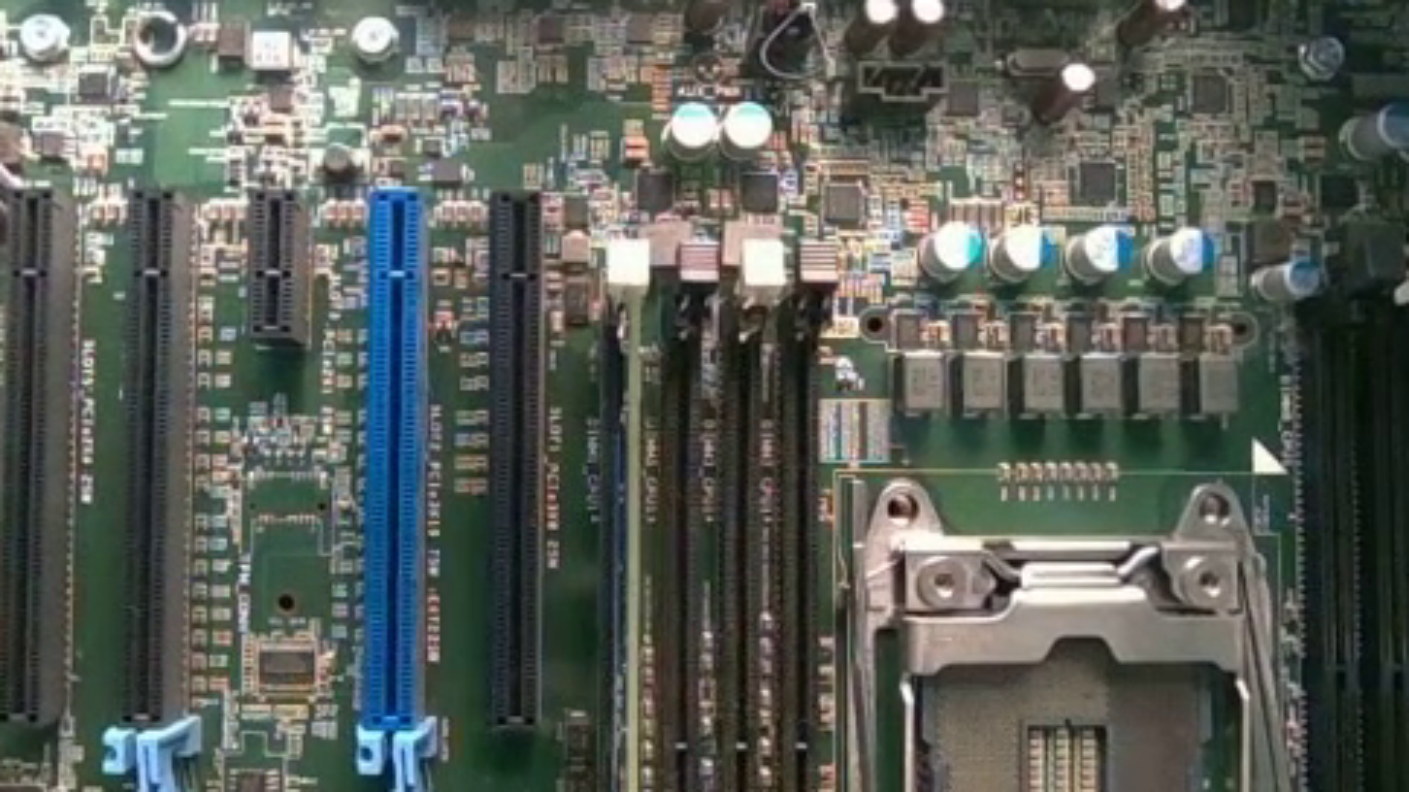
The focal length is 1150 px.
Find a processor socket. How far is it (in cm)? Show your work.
Position in the image: (1066, 758)
Edge pixels: (848, 774), (1293, 783)
Span in pixels = sqrt((1293 - 848)^2 + (783 - 774)^2) = 445 px
True span: about 7.9 cm
Depth = focal length * true span / span in pixels = 1150 * 7.9 / 445 = 20.4 cm
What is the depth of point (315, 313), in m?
0.204
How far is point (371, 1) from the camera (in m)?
0.206
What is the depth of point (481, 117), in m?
0.206
